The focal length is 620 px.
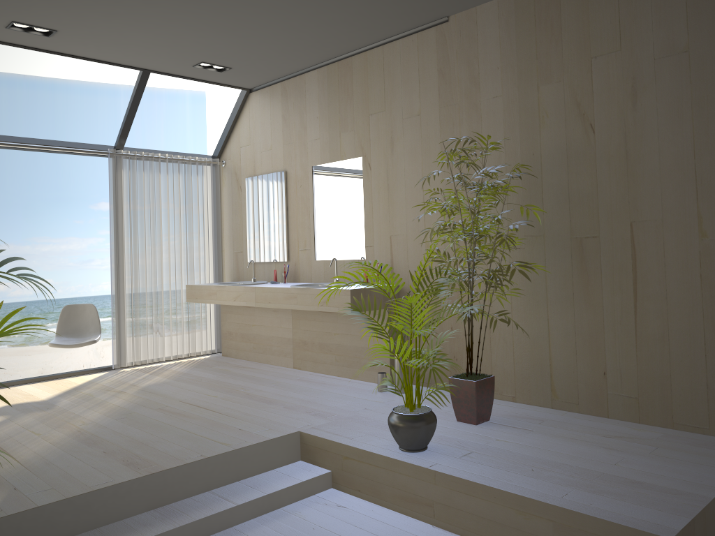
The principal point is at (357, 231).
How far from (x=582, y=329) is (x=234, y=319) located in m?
3.66

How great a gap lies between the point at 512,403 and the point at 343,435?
49.5 inches

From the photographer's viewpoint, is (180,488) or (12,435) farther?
(12,435)

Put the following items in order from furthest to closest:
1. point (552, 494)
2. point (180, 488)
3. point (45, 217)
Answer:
1. point (45, 217)
2. point (180, 488)
3. point (552, 494)

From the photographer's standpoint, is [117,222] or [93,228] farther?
[93,228]

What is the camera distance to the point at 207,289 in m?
5.95

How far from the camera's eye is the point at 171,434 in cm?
367

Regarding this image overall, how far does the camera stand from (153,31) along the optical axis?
4.65 m

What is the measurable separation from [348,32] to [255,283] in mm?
2534

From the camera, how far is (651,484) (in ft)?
8.74

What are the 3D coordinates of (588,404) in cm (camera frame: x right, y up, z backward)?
(142, -106, -379)

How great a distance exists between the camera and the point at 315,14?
4.42 metres

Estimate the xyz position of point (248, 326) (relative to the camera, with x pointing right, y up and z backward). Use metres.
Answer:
(-1.09, -0.95, -6.16)

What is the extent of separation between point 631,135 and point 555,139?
48 cm

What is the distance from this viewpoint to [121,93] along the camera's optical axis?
15.8 metres

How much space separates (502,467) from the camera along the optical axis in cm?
294

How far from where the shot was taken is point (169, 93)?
16.3 meters

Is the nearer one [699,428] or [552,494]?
[552,494]

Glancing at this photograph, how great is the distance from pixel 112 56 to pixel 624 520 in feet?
16.1

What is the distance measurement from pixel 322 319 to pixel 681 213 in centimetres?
299

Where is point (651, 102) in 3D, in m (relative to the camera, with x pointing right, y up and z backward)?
(1.68, 0.73, -3.52)

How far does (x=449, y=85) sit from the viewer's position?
4546 mm

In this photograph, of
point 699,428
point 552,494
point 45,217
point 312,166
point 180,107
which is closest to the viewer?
point 552,494
